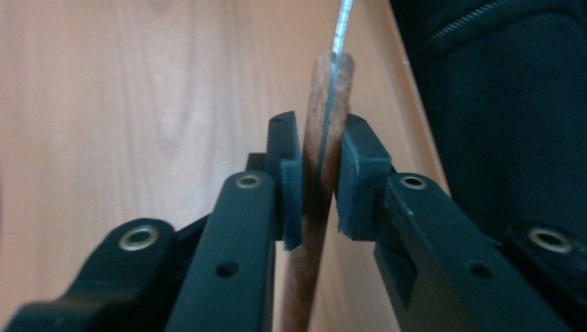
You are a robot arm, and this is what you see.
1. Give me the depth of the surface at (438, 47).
I'd say 175 mm.
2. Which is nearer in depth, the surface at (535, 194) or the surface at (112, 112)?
The closer one is the surface at (535, 194).
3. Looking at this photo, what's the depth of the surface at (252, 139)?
The surface at (252, 139) sits about 173 mm away.
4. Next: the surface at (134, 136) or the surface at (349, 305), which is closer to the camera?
That's the surface at (349, 305).
